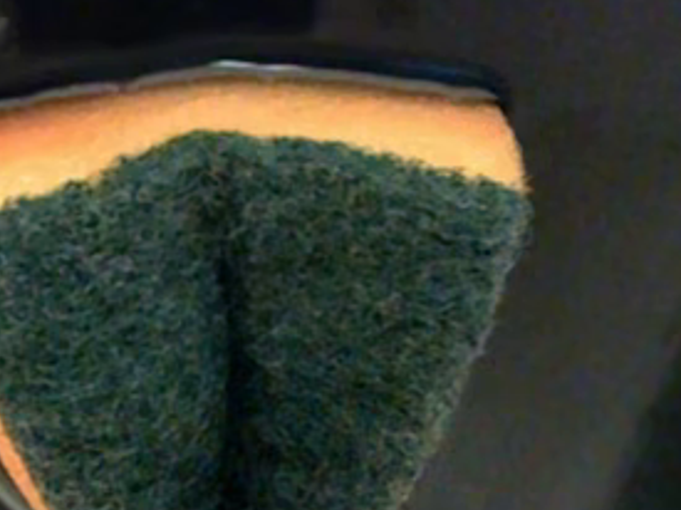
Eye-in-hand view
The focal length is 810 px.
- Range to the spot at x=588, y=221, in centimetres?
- Around 11 centimetres.
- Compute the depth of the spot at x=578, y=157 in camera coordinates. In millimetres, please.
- Around 107 millimetres.
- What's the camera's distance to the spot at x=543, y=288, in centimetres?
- Around 11 centimetres.
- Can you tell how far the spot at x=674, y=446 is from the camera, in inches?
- Around 5 inches.
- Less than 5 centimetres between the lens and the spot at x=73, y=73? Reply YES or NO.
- NO.
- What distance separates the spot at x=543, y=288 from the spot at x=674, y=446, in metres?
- Around 0.03 metres.
